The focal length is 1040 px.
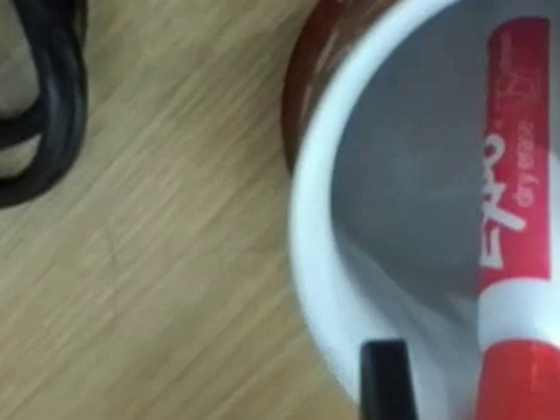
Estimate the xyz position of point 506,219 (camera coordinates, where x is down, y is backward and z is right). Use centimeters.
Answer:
(0.2, -18.0, 4.0)

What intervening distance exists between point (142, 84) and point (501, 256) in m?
0.106

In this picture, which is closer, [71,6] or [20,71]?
[71,6]

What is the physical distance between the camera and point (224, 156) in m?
0.253

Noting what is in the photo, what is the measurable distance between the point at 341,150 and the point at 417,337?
0.198ft

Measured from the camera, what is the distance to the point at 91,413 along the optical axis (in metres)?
0.271

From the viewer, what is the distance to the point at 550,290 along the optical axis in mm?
171

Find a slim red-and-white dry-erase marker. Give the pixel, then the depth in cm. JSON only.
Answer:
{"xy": [523, 193], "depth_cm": 18.1}

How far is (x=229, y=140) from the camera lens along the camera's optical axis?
252mm

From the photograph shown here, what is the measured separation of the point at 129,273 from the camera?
26.1 centimetres

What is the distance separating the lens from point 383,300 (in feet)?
0.692

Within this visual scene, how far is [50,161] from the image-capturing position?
22.2cm

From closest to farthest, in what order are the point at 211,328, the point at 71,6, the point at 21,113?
the point at 71,6
the point at 21,113
the point at 211,328

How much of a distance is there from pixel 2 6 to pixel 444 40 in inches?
3.96

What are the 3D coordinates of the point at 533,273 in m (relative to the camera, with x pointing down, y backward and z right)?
(0.011, -0.172, 0.043)

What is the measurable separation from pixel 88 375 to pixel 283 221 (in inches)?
2.56

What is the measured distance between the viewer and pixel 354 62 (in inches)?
6.12

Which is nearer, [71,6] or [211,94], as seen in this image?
[71,6]
